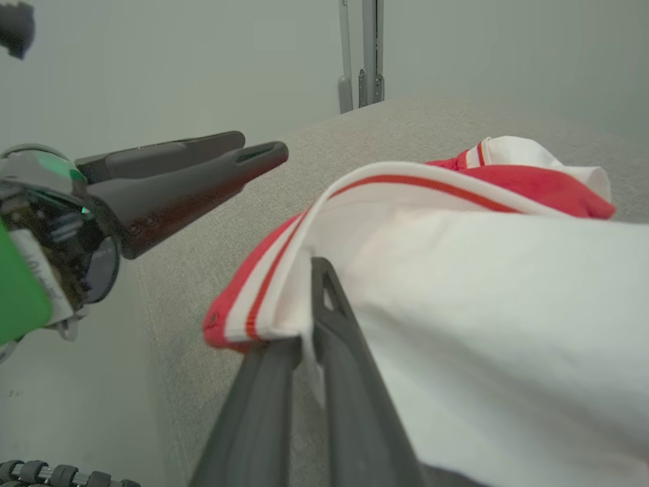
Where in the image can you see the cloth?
[506,304]

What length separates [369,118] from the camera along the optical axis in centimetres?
43.6

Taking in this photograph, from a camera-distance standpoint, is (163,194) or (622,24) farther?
(622,24)

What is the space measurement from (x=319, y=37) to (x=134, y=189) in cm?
98.2

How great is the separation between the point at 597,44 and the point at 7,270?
0.802m

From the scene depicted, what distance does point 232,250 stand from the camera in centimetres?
26.9

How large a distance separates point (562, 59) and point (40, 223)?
0.811 meters

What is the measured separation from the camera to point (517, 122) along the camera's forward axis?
395 millimetres

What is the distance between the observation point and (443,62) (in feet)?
2.742

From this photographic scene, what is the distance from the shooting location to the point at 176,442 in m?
0.179

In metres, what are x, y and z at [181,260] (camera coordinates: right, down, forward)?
(-0.123, 0.014, 0.277)

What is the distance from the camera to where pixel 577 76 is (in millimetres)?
612

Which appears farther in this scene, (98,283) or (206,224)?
(206,224)

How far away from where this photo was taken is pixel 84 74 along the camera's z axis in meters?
0.679

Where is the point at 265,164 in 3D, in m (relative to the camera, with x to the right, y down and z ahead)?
(-0.026, -0.035, 0.143)

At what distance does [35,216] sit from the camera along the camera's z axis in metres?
0.088

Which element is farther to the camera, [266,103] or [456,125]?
[266,103]

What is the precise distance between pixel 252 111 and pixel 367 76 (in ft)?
1.287
